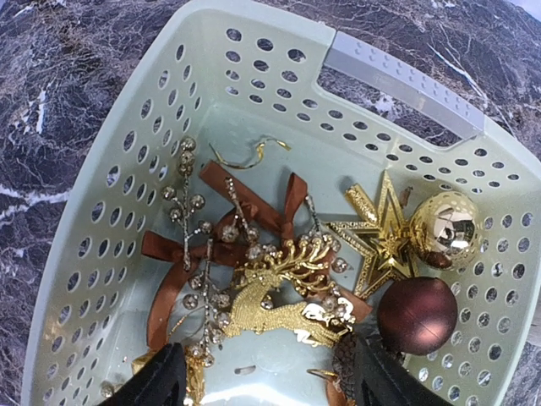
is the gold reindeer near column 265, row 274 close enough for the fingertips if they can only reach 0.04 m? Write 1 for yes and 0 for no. 0
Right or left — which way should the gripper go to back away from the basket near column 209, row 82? right
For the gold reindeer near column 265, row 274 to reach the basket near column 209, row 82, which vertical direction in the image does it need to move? up
